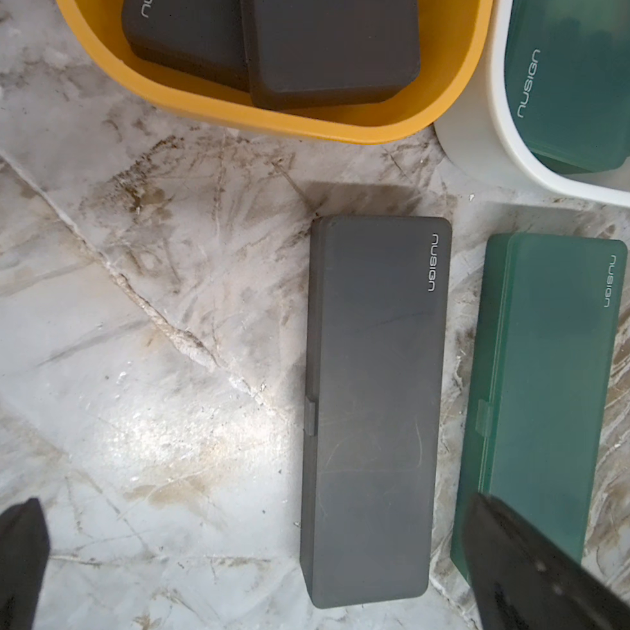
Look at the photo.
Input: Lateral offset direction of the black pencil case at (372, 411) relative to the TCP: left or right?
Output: I'd say right.
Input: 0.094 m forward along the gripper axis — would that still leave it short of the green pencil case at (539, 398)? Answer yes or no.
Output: Yes
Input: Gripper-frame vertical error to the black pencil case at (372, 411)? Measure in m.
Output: For the arm to point straight at the black pencil case at (372, 411), its up/down shift in the tool frame is 0.068 m down.
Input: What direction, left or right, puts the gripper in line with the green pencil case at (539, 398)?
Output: Right!
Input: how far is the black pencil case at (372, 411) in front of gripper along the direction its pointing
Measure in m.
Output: About 0.106 m.
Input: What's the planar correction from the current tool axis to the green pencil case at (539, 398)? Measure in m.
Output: The gripper should go 0.156 m right and 0.074 m down.
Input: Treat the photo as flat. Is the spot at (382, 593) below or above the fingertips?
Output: In the photo, the spot at (382, 593) is below the fingertips.
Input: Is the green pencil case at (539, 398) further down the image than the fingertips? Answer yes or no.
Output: No.
